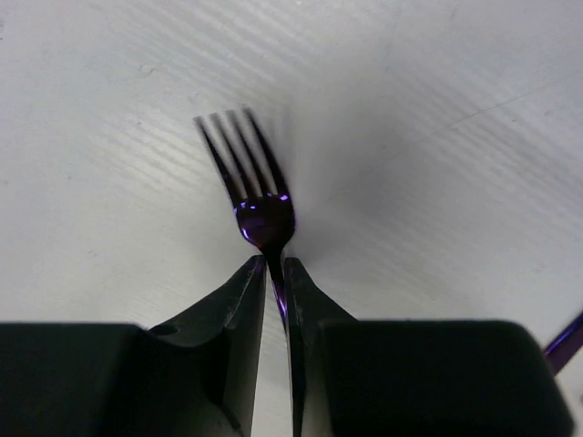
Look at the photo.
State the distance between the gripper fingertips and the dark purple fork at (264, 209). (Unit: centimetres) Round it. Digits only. 3
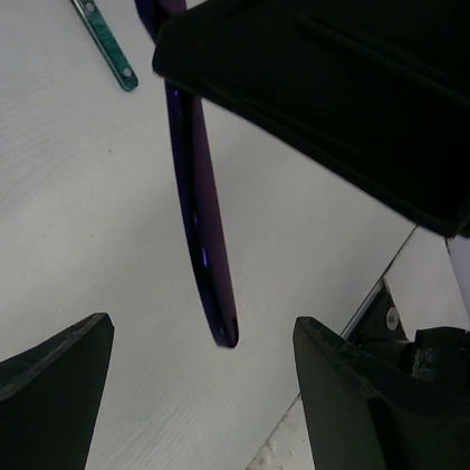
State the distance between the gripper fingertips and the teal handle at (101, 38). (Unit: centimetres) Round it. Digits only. 24
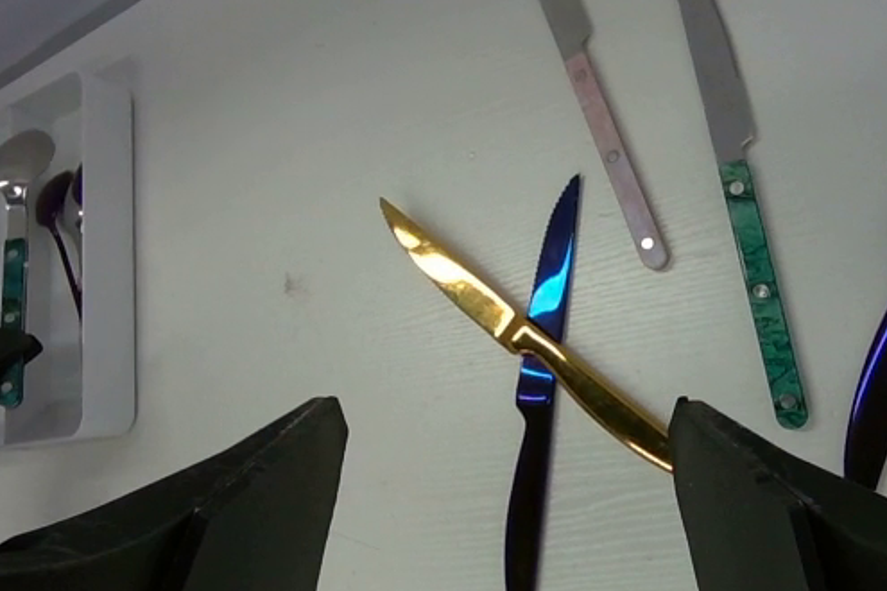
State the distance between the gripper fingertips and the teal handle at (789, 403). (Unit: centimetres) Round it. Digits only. 18
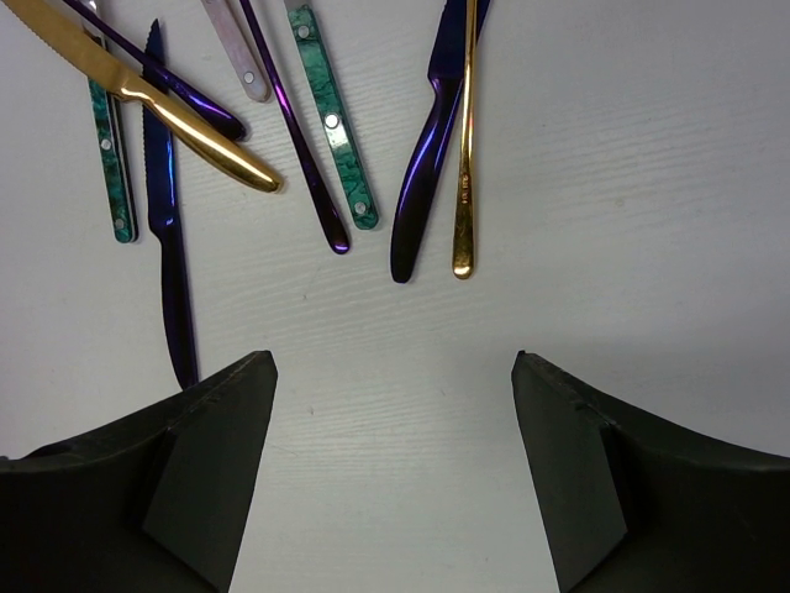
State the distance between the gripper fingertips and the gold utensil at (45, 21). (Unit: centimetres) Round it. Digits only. 28
